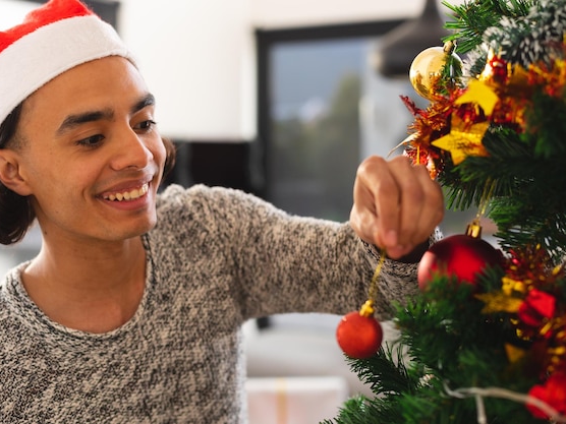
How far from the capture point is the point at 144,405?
1.04 meters

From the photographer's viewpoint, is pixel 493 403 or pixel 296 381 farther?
pixel 296 381

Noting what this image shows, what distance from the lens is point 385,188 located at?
1.80ft

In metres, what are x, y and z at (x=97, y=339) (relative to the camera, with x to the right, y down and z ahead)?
(-0.29, 0.20, 1.03)

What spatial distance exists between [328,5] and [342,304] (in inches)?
106

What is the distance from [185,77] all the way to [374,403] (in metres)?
2.52

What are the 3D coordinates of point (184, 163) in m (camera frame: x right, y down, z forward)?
(-0.37, -0.19, 2.53)

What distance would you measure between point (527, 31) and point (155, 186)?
0.62 meters

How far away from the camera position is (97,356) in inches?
40.5

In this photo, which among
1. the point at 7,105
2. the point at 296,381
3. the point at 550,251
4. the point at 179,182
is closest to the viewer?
the point at 550,251

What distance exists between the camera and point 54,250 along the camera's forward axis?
1.08 meters

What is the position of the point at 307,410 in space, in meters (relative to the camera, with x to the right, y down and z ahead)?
(0.07, 0.56, 1.90)

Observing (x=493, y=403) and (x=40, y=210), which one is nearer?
(x=493, y=403)

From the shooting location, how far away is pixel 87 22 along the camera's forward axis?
3.32 ft

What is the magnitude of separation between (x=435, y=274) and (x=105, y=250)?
699 mm

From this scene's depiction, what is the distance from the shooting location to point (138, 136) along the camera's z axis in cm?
98

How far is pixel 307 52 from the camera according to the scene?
352cm

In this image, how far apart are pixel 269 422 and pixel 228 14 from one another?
6.91 feet

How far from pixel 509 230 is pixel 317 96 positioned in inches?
118

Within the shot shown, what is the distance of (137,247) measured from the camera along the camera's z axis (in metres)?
1.12

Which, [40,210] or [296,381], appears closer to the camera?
[40,210]

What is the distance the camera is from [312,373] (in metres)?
2.52

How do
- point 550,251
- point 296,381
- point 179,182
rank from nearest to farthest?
point 550,251 < point 296,381 < point 179,182
